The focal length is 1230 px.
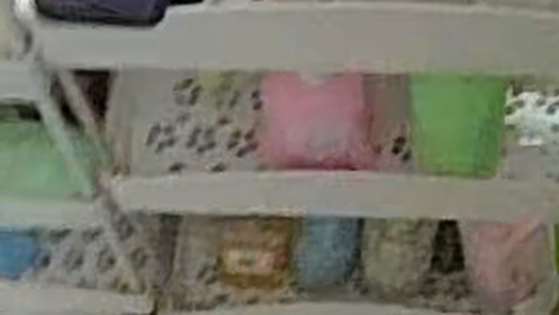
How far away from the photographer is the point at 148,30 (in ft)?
2.29

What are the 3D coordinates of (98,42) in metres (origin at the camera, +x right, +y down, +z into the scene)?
(-0.104, -0.066, 0.703)

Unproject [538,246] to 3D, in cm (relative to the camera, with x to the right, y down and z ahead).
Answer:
(23.8, 8.1, 112.8)

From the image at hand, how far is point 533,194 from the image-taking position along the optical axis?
94.3 cm

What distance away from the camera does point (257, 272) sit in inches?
48.85

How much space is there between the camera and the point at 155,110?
1000mm

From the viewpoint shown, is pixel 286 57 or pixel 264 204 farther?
pixel 264 204

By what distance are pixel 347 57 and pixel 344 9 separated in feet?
0.11

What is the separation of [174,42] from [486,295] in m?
0.66

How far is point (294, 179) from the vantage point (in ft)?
3.06

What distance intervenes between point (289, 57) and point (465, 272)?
602 millimetres

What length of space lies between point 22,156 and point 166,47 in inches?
15.27

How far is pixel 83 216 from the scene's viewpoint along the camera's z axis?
107.0cm

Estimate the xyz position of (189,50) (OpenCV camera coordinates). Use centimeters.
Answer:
(-5.2, -6.3, 71.7)

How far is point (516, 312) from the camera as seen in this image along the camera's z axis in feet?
4.15

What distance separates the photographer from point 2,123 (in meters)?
1.07

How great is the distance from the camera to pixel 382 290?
4.108ft
